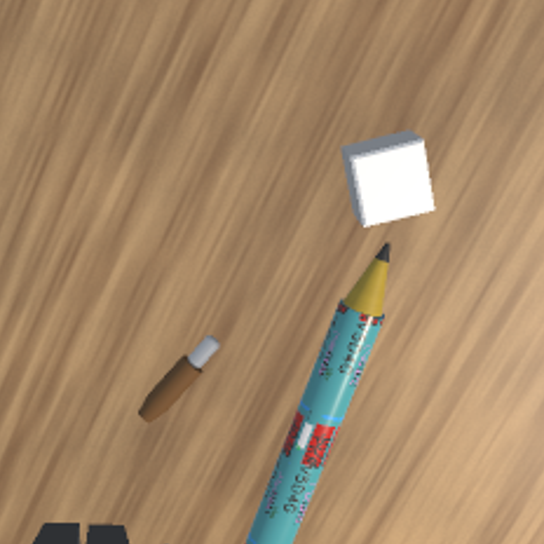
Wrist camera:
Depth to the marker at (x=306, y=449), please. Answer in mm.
350 millimetres.
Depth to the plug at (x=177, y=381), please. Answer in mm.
347 millimetres.
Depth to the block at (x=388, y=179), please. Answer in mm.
322 millimetres.
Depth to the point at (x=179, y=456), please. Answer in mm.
363 millimetres.
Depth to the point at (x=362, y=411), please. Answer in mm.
364 millimetres.
